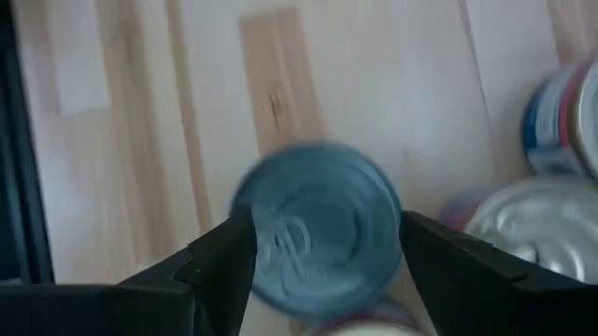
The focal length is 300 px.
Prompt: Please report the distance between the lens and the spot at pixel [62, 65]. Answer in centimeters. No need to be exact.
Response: 19

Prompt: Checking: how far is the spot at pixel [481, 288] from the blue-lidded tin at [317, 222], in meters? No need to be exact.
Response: 0.08

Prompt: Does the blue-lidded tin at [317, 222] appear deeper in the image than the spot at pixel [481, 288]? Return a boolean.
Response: true

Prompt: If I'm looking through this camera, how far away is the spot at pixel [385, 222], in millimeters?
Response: 140

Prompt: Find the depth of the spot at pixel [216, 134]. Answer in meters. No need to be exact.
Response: 0.18

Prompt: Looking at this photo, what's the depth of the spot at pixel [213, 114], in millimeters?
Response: 181

